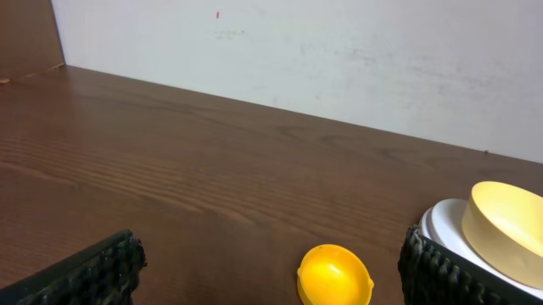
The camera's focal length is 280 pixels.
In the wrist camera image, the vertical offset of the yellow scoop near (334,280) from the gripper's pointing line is 6.0 inches down.
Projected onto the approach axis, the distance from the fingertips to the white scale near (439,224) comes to 6.7 inches.
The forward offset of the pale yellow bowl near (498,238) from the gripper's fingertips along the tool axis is 4.7 inches.
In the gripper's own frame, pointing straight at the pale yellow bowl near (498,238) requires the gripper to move down.
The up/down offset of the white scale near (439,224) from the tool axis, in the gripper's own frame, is 5.3 inches down.
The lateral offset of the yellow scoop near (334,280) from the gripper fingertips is 2.3 inches right.
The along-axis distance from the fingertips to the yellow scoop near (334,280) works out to 4.4 inches.
